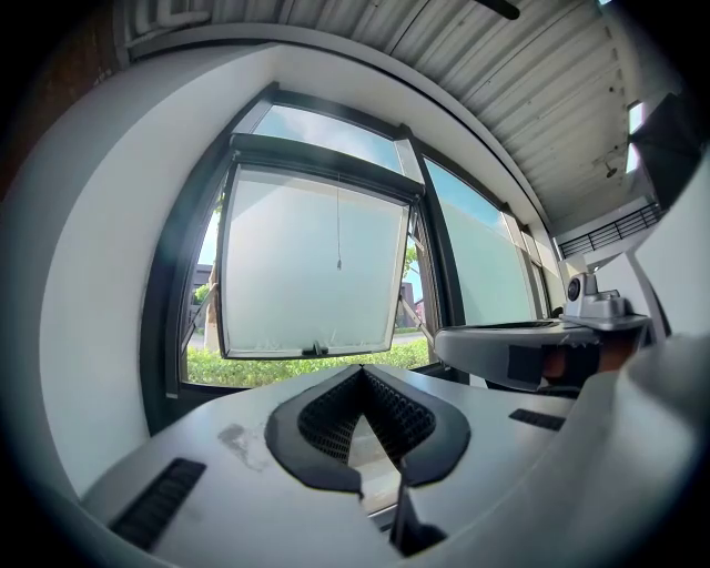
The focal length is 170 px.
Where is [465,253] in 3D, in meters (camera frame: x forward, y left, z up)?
(0.923, -0.659, 0.175)

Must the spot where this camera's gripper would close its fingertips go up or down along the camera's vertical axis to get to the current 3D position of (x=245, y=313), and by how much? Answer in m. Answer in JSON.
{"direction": "down", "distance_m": 0.073}

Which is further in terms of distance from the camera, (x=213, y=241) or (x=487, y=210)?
(x=487, y=210)

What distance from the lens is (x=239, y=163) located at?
46.3 centimetres

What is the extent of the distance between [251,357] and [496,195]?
269.6cm

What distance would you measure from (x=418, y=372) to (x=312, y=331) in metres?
0.470

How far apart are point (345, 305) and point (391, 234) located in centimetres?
41.4

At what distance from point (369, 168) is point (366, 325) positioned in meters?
0.722

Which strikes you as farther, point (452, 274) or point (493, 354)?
point (452, 274)

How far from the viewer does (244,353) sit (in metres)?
0.601

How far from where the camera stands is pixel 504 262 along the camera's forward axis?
120.6 centimetres

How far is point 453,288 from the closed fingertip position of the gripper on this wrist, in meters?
0.609

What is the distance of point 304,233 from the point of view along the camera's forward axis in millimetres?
651

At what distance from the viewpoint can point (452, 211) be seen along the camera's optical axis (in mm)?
981

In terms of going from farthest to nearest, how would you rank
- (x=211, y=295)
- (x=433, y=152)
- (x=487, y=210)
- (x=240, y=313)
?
(x=487, y=210)
(x=433, y=152)
(x=240, y=313)
(x=211, y=295)

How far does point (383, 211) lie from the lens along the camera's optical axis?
0.778 m

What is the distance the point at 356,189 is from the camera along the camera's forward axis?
0.685m

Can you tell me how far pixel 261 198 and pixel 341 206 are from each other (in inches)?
13.03

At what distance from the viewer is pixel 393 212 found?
31.52 inches

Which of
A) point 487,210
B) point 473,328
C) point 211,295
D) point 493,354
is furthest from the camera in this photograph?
point 487,210

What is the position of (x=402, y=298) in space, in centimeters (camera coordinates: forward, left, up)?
(81.9, -22.0, -8.5)

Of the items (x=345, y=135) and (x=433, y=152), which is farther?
(x=433, y=152)

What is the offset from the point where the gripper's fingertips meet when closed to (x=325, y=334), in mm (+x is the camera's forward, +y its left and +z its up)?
(637, 158, -190)

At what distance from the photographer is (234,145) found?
0.405 metres

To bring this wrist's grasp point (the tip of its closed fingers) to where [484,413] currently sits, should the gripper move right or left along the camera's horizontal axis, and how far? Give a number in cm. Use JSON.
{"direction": "right", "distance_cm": 4.0}

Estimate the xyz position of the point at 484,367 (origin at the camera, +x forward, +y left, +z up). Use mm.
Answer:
(86, -81, -56)

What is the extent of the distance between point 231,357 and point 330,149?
0.932 m
